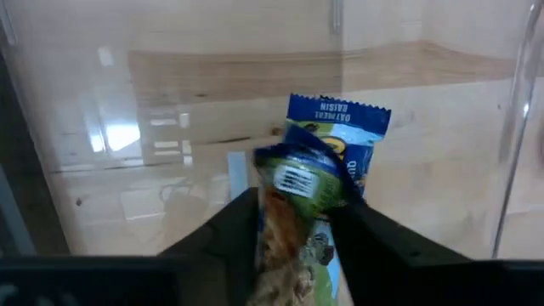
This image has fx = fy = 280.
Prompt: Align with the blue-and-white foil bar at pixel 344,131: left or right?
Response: Right, that's it.

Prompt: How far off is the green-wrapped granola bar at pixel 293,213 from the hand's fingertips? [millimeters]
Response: I'd put it at 25 millimeters.

